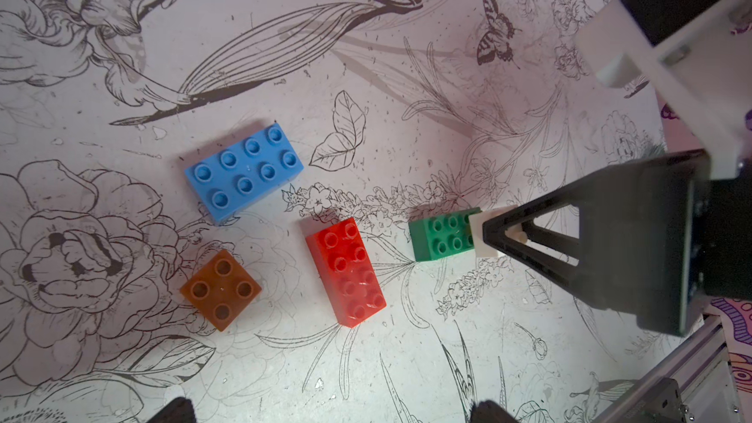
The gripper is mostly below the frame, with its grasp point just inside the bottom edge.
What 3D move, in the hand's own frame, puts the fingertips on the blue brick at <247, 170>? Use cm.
Using the gripper's own axes, the move from the fingertips to the blue brick at <247, 170> is 5.3 cm to the left, 5.1 cm up and 11.3 cm forward.

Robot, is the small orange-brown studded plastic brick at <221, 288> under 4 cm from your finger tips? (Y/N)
N.

